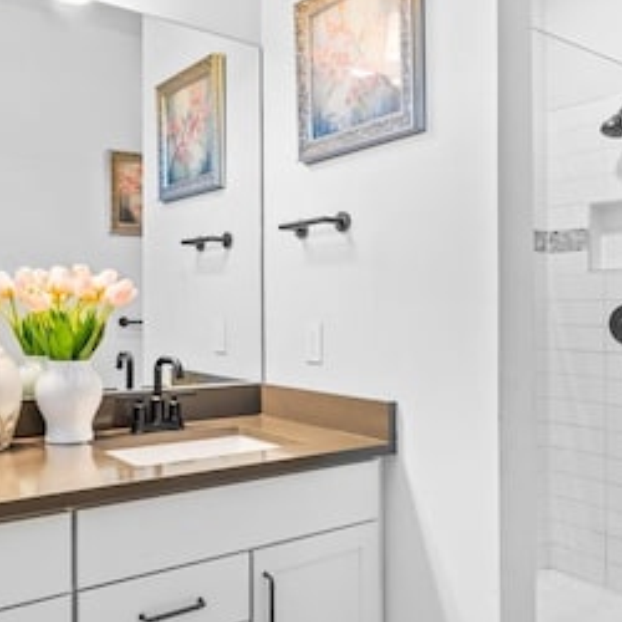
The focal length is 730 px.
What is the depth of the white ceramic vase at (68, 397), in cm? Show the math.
Edge pixels: (69, 360), (69, 445)
True size ≈ 20.1 cm
Size in the image = 445 - 360 = 85 px
Distance = focal length · true size / size in the image = 730 · 20.1 / 85 = 172.6 cm
